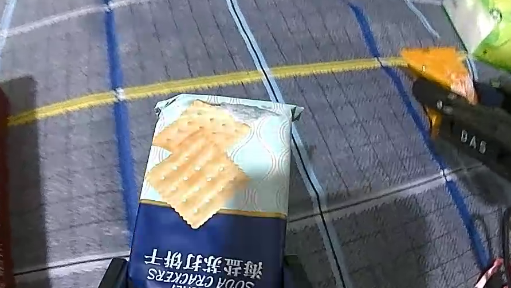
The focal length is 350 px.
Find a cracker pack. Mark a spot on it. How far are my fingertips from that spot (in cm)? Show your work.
Where the fingertips would meet: at (205, 267), depth ~ 13.1 cm
Cracker pack: at (205, 268), depth ~ 10.7 cm
Ahead = object depth - fingertip depth = 10.7 - 13.1 = -2.4 cm
Right of the fingertips ~ 0.0 cm
Down from the fingertips ~ -0.6 cm
Distance = sqrt(ahead**2 + right**2 + down**2) = sqrt((-2.4)**2 + 0.0**2 + (-0.6)**2) = 2.5 cm
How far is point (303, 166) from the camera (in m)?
0.206
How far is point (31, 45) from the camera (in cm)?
25.3
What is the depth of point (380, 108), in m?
0.229
